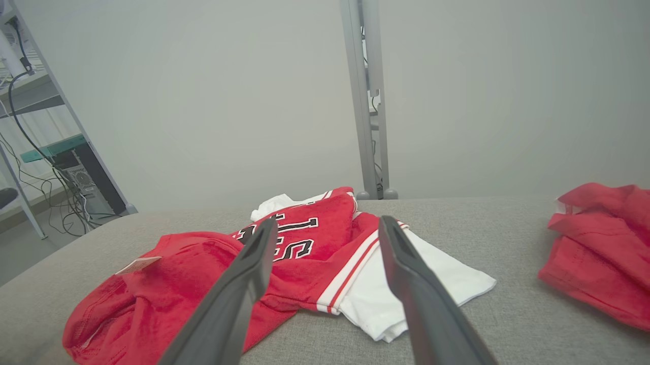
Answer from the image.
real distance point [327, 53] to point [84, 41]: 668 millimetres
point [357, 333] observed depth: 204 millimetres
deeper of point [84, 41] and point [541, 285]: point [84, 41]
